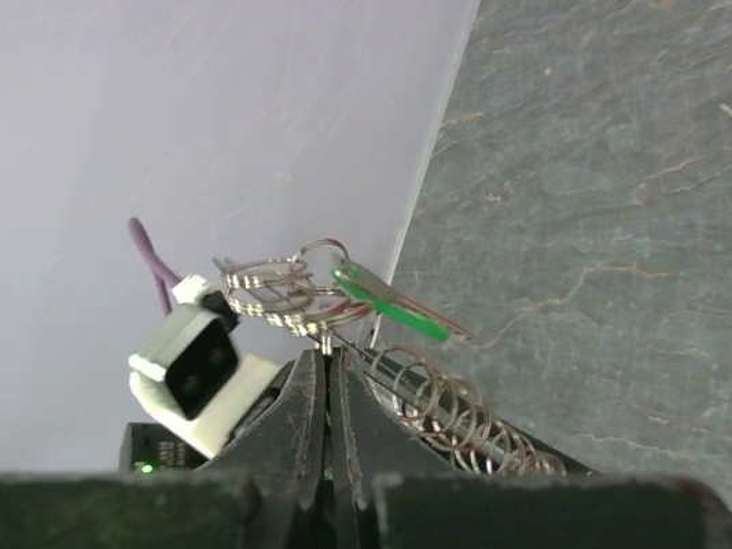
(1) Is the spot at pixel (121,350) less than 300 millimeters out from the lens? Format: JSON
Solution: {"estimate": false}
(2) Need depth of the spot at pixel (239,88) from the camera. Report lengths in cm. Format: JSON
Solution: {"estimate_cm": 69.4}
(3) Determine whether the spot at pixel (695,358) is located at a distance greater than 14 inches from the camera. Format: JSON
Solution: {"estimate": true}
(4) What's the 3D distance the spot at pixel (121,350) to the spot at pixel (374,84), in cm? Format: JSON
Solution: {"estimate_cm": 46.8}
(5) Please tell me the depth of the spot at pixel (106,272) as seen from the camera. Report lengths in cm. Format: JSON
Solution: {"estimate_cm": 65.3}
